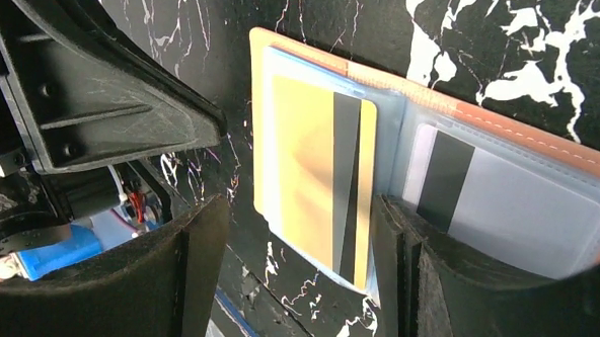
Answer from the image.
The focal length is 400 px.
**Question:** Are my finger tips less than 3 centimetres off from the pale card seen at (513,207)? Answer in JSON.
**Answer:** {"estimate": false}

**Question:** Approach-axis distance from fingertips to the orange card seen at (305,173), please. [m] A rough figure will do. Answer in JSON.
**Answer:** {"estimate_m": 0.02}

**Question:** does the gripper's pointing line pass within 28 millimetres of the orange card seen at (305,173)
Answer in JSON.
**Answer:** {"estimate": true}

